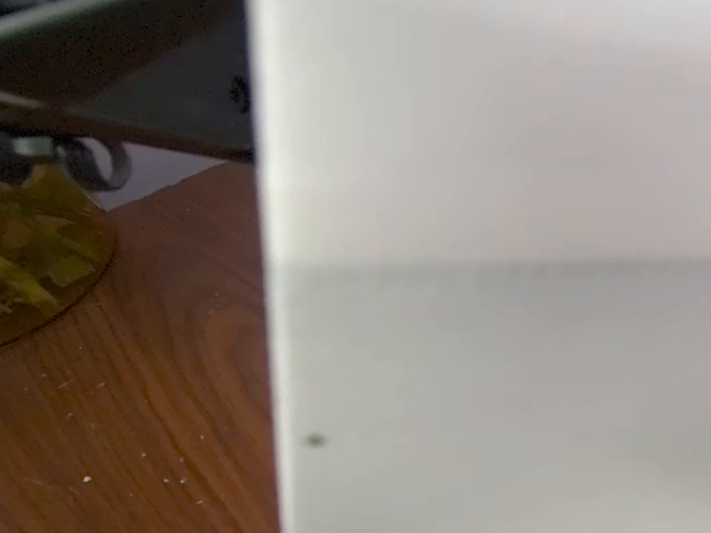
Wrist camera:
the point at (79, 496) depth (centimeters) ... 36.4
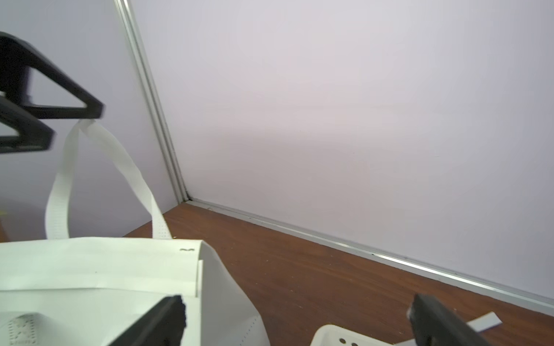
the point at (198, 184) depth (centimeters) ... 83.5
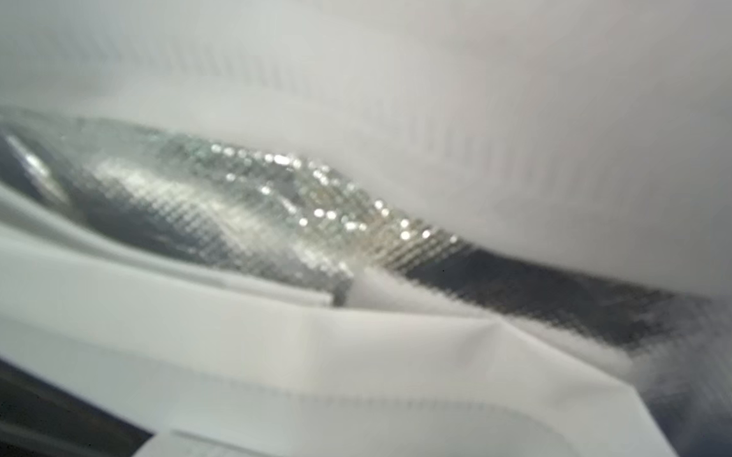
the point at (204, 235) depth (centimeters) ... 8.6
